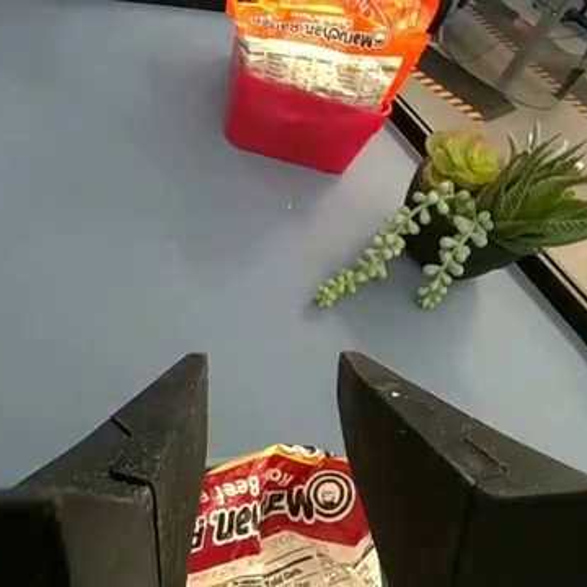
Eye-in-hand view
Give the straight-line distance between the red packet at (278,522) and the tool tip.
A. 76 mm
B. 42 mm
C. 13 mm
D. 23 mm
A.
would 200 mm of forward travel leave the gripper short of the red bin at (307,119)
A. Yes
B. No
A.
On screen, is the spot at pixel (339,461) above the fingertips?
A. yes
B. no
B.
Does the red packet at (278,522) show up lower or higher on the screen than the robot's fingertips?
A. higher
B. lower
B.
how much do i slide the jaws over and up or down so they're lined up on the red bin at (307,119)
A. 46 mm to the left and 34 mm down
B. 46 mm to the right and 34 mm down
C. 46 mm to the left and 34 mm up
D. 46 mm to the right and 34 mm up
D.
